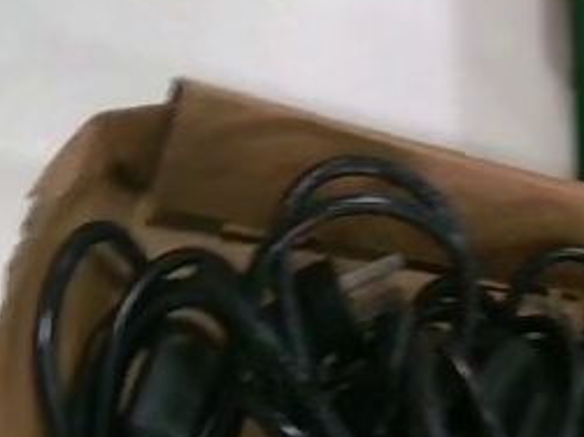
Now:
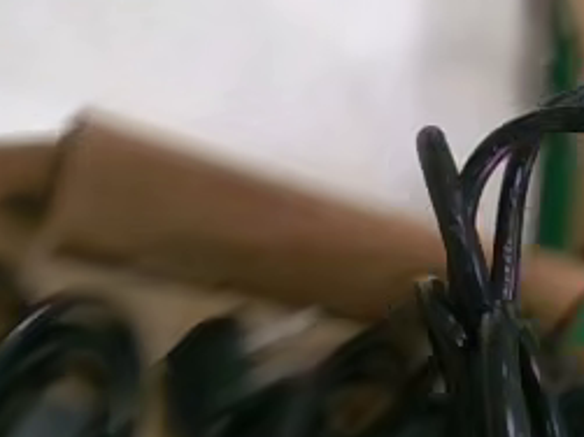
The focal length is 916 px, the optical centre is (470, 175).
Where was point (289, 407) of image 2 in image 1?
[396, 337]
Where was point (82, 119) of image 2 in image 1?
[186, 84]
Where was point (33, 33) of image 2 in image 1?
[103, 22]
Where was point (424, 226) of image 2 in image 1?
[497, 165]
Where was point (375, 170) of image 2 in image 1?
[429, 129]
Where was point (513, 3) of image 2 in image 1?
out of view
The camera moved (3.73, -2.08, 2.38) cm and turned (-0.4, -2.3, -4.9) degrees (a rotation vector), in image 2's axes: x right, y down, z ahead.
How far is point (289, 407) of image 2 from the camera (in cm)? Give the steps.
In image 1: (396, 337)
Lens distortion: small
Without the rotation = (396, 337) rotated by (0.4, 2.3, 4.9) degrees = (420, 325)
Shift in x = 420 - 289 = 131 px
Pixels from centre = 420 - 470 = -50 px
Depth = (focal length × move right - pixels from centre × move ahead) / shift = (916 × 3.73 - (-50) × 2.38) / 131 = (3416.68 - (-119)) / 131 = 3535.68 / 131 = 27.0 cm
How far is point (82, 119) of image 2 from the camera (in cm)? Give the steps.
In image 1: (186, 84)
Lens distortion: small
Without the rotation = (186, 84) rotated by (0.4, 2.3, 4.9) degrees = (235, 56)
Shift in x = 235 - 82 = 153 px
Pixels from centre = 235 - 470 = -235 px
Depth = (focal length × move right - pixels from centre × move ahead) / shift = (916 × 3.73 - (-235) × 2.38) / 153 = (3416.68 - (-559.3)) / 153 = 3975.98 / 153 = 26.0 cm
